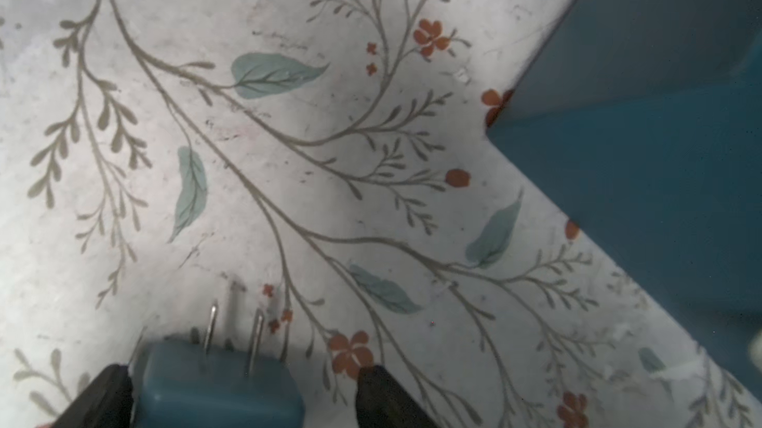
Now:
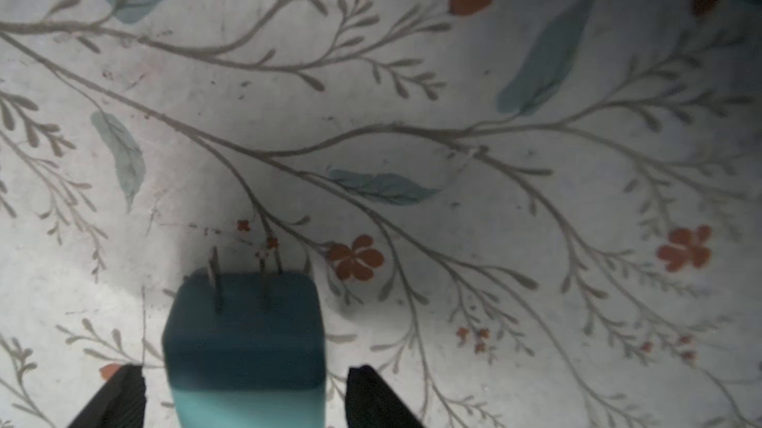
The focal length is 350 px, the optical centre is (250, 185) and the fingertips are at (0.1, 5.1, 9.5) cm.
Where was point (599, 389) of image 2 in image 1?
out of view
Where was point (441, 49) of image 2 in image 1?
[438, 201]
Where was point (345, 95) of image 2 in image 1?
[374, 208]
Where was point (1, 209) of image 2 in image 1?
[41, 194]
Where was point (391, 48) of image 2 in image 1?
[409, 189]
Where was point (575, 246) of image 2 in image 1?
[507, 389]
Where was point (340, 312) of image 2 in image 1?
[324, 410]
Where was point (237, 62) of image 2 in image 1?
[308, 155]
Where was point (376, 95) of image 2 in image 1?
[394, 217]
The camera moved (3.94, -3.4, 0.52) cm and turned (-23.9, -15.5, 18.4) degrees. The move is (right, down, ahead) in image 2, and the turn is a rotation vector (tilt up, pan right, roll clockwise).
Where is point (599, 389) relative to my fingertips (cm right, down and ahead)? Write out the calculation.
Same point in image 1: out of view, so can't triangulate
Depth ≈ 11.3 cm
Right of the camera ≈ 11.3 cm
Down from the camera ≈ 6.2 cm
Offset = (right, down, depth) - fingertips = (11.3, 6.2, 11.3) - (0.1, 5.1, 9.5) = (11.2, 1.1, 1.8) cm
If I closed now, would that point be between the fingertips? no
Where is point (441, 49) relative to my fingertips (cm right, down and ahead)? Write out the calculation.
Same point in image 1: (438, 201)
Lens distortion: small
Corrected for the turn = (438, 201) rotated by (23.9, 15.5, -18.4) degrees = (587, -71)
Parallax in x = 587 - 441 = 146 px
Pixels from centre = 587 - 250 = 337 px
Depth = (focal length × move right - pixels from centre × move ahead) / parallax = (350 × 3.94 - 337 × 0.52) / 146 = (1379 - 175.24) / 146 = 1203.76 / 146 = 8.2 cm
Right of the camera ≈ 4.5 cm
Down from the camera ≈ -3.0 cm
Offset = (right, down, depth) - fingertips = (4.5, -3.0, 8.2) - (0.1, 5.1, 9.5) = (4.4, -8.1, -1.3) cm
If I closed now, would that point be between the fingertips? no
